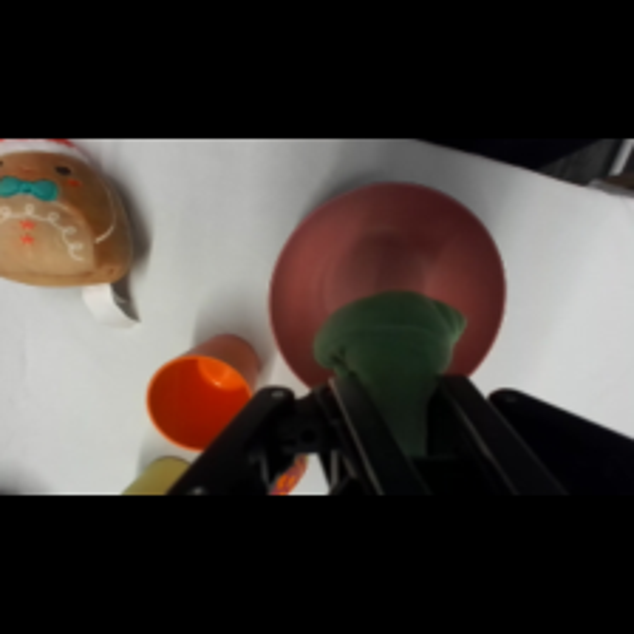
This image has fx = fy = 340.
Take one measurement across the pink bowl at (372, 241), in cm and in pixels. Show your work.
Actual size: about 16.9 cm
Edge pixels: (271, 291), (503, 274)
Size in the image = sqrt((503 - 271)^2 + (291 - 274)^2) = 233 px
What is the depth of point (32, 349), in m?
0.324
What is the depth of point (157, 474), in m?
0.327
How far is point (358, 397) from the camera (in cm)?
10.3
